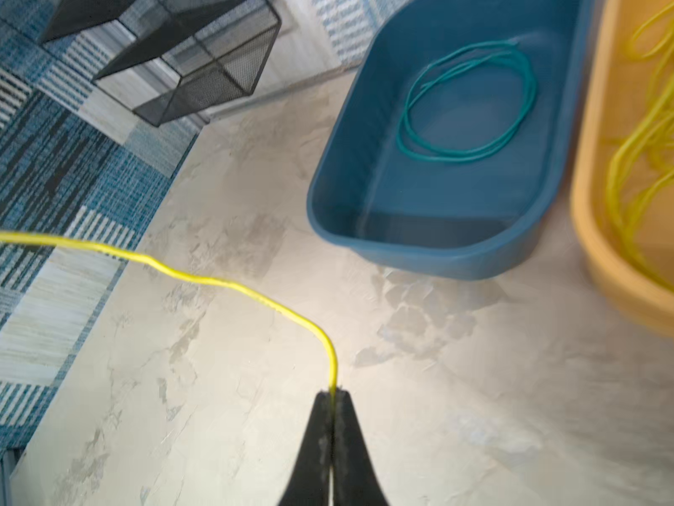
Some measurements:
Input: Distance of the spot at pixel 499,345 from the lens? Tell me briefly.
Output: Roughly 17.9 centimeters.
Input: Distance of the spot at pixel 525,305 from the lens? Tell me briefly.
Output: Roughly 18.0 centimeters.
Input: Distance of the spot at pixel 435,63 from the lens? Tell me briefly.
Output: Roughly 29.3 centimeters.
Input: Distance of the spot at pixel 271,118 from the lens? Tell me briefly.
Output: Roughly 48.1 centimeters.
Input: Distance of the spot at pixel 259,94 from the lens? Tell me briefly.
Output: Roughly 55.2 centimeters.
